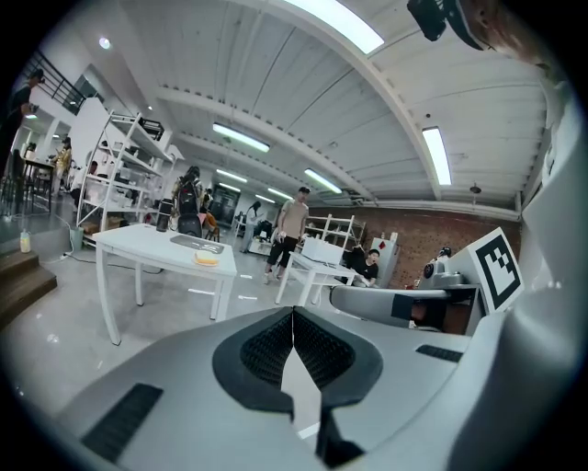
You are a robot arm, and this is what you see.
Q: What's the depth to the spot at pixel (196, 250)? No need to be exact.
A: 76 centimetres.
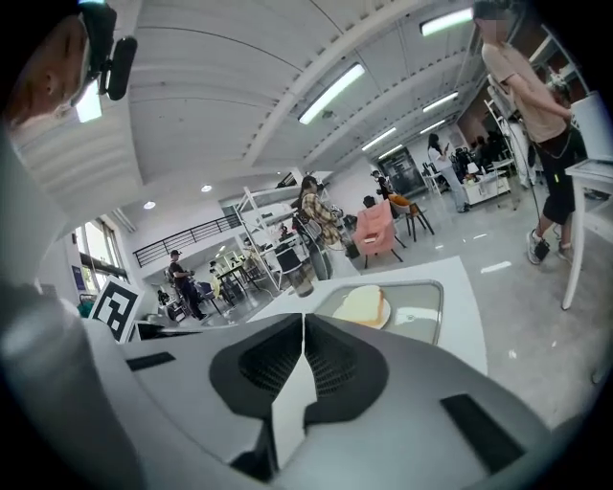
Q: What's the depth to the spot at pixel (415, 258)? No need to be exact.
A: 165 centimetres.
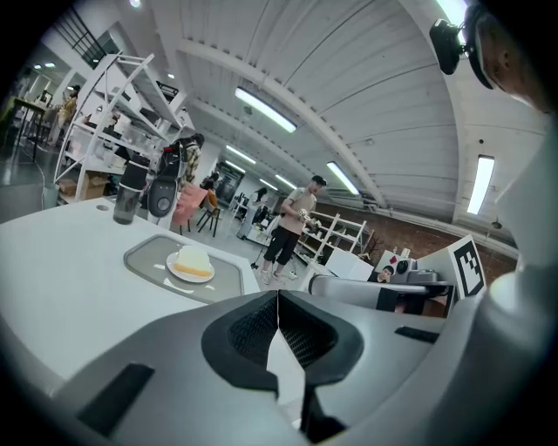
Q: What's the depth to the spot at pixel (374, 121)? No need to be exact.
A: 136 centimetres.
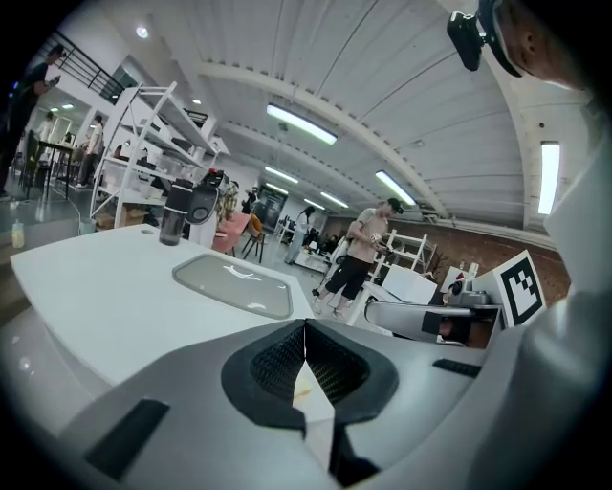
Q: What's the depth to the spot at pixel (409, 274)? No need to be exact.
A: 104 centimetres.
